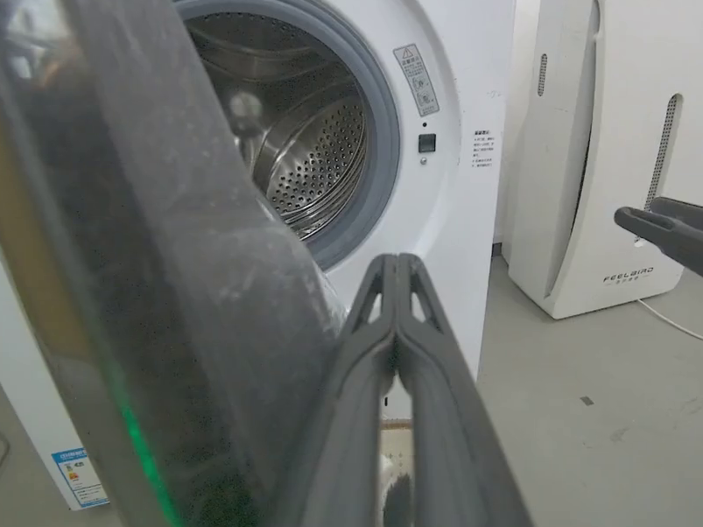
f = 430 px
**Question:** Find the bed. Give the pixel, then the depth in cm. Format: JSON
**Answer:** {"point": null, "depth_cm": null}

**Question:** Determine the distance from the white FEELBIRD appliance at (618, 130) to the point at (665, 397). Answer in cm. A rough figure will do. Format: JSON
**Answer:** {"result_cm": 50}

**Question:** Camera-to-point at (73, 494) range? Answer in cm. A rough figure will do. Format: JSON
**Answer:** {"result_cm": 61}

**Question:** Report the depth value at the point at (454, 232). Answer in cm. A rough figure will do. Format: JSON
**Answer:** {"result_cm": 55}

